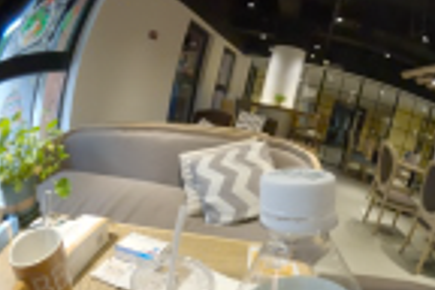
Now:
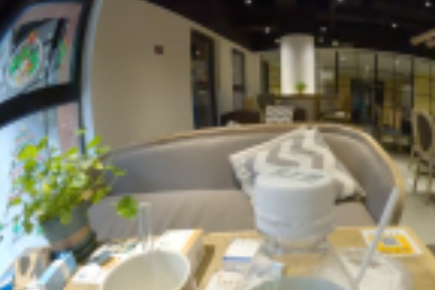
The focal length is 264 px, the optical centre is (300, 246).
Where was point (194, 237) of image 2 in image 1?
[99, 224]
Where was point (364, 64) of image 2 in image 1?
[349, 89]
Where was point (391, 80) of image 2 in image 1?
[373, 109]
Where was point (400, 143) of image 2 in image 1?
[365, 171]
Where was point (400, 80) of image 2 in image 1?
[382, 110]
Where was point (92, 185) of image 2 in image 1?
[43, 162]
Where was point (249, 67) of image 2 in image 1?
[237, 70]
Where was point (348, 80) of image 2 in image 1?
[332, 101]
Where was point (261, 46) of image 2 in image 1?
[254, 51]
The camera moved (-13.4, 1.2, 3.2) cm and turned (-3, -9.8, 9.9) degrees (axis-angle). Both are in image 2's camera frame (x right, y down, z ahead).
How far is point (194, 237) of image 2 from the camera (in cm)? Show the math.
Match in image 1: (99, 224)
Lens distortion: too large to triangulate
Estimated depth ≈ 40.3 cm
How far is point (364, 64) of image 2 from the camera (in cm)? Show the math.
Match in image 1: (349, 89)
Lens distortion: too large to triangulate
Estimated depth ≈ 486.2 cm
